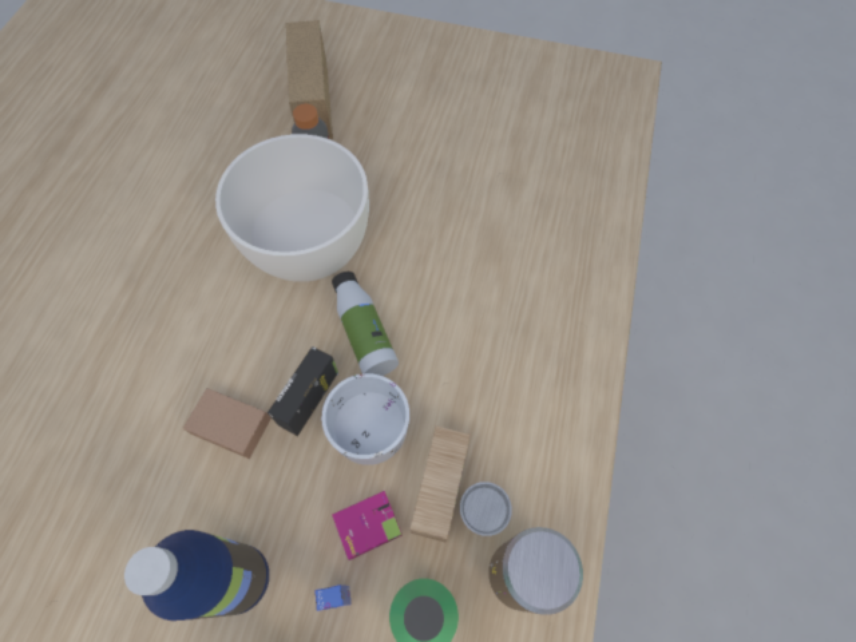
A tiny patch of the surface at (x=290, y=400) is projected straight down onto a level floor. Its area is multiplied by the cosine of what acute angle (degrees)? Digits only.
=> 0
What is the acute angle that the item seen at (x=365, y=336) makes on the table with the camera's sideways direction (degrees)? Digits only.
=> 67
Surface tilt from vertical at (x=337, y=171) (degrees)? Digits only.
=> 9
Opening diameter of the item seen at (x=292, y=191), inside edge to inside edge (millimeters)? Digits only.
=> 167
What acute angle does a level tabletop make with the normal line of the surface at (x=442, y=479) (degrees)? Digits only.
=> 90
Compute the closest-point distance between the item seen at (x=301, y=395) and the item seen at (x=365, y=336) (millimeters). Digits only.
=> 24
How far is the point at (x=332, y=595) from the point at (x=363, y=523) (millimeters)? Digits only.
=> 83
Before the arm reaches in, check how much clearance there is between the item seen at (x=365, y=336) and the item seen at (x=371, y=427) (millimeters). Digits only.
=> 10
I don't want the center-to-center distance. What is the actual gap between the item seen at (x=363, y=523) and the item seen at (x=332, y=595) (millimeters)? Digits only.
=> 23
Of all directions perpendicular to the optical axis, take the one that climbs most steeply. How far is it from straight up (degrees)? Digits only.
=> 64
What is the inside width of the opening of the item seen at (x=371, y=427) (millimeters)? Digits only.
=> 83
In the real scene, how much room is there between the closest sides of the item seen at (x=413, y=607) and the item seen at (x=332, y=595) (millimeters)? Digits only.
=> 43
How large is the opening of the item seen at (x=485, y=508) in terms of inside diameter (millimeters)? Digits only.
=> 50
